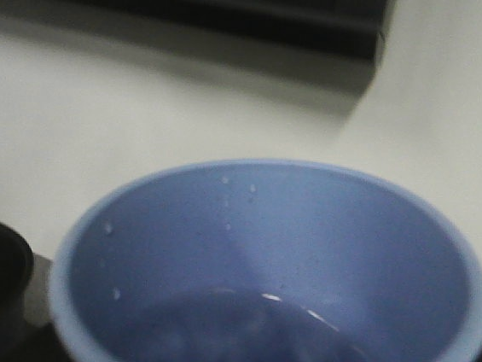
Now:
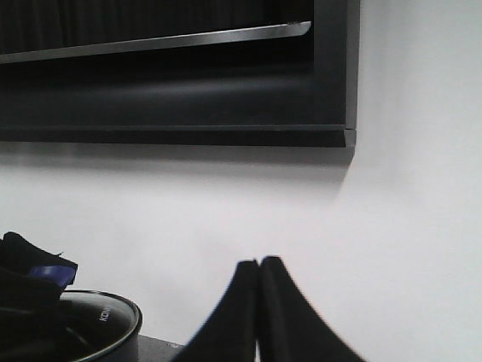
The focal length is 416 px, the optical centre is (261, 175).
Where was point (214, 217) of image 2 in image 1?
[172, 131]
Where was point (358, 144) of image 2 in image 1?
[382, 69]
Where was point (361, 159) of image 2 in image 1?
[381, 90]
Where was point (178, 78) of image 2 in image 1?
out of view
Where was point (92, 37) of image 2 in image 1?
out of view
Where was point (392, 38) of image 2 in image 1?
out of view
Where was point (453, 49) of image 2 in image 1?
out of view
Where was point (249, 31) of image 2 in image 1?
out of view
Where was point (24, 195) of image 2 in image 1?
out of view
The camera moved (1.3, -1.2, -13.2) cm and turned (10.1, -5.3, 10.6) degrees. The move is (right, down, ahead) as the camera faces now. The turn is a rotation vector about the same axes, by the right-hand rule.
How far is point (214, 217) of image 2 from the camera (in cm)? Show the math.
Same point in image 1: (172, 131)
Lens distortion: small
Corrected for the turn = (172, 131) rotated by (-10.1, 5.3, -10.6) degrees = (212, 218)
Shift in x = 212 - 214 = -2 px, too small to triangulate
Depth ≈ 59.9 cm
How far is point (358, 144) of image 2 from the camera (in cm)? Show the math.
Same point in image 1: (382, 69)
Lens distortion: small
Corrected for the turn = (382, 69) rotated by (-10.1, 5.3, -10.6) degrees = (405, 119)
Shift in x = 405 - 358 = 47 px
Pixels from centre = 405 - 261 = 144 px
Depth = (focal length * move right - pixels from centre * move ahead) / shift = (416 * 1.3 - 144 * (-13.2)) / 47 = (540.8 - (-1900.8)) / 47 = 2441.6 / 47 = 51.9 cm
